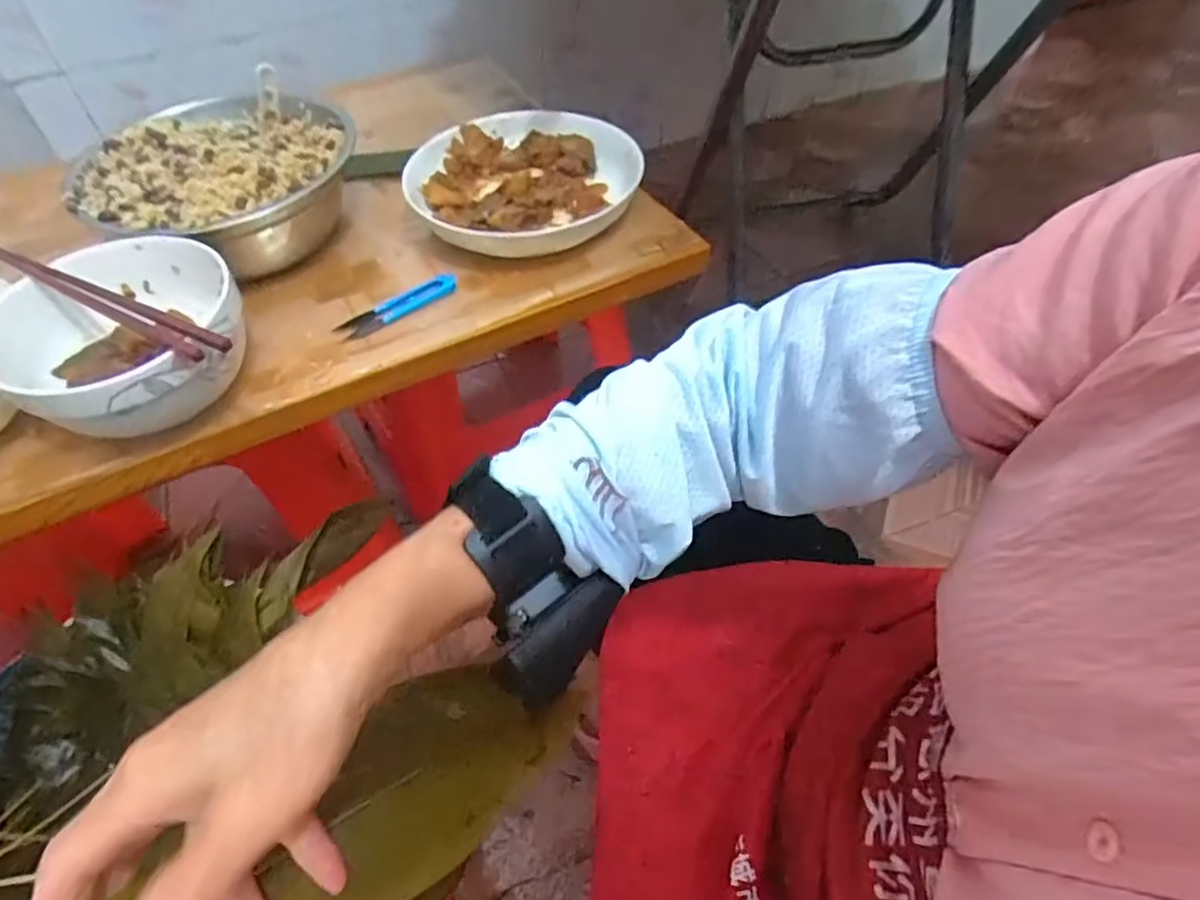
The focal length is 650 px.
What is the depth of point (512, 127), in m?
0.552
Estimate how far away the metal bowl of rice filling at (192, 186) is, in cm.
54.3
